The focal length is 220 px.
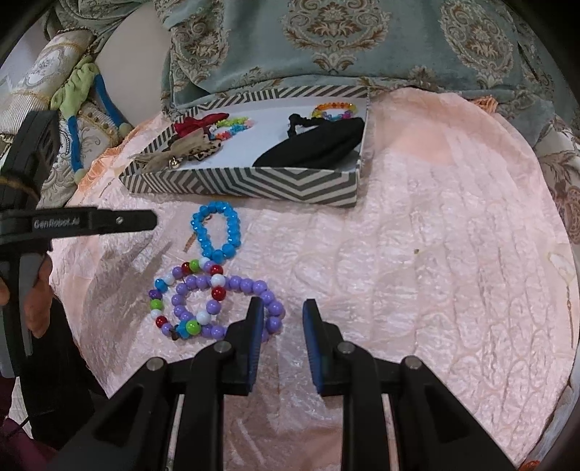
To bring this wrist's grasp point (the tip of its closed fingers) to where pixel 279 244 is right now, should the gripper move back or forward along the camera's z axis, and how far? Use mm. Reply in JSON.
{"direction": "forward", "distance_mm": 32}

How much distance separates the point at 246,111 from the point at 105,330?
15.17 inches

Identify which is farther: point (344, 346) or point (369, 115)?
point (369, 115)

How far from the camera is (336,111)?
268 millimetres

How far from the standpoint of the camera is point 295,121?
9.44 inches

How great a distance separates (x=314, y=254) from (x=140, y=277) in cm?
15.6

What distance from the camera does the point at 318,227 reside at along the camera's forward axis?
0.533 feet

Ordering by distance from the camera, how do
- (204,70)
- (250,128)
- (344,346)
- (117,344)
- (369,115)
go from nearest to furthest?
(344,346) < (117,344) < (369,115) < (250,128) < (204,70)

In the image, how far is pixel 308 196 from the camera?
0.169 m

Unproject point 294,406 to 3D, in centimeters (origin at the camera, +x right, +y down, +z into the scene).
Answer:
(0.7, 8.1, 9.3)

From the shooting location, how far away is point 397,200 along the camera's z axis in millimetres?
161

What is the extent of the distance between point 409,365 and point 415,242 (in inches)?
3.92

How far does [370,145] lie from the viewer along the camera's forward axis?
0.210 m

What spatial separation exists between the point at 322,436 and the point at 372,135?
0.925 ft

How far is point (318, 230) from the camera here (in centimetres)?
16.1

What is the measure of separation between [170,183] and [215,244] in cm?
10.6

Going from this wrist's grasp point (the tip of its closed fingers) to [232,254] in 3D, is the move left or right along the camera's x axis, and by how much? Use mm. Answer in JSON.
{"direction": "left", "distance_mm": 37}

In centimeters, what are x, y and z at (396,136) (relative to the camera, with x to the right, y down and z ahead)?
(13.5, -12.9, 21.0)

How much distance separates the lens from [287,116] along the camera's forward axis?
0.288 metres

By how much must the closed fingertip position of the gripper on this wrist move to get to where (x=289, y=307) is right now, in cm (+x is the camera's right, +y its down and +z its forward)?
(0.4, -0.1, 0.2)

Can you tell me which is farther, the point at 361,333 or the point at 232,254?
the point at 232,254

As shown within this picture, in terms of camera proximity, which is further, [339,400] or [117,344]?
[117,344]

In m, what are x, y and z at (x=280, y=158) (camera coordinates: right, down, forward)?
(0.000, -0.075, 0.178)

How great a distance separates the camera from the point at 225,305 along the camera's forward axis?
138 millimetres

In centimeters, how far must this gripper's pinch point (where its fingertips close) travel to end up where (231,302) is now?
3.4

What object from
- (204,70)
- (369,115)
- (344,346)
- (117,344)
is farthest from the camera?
(204,70)
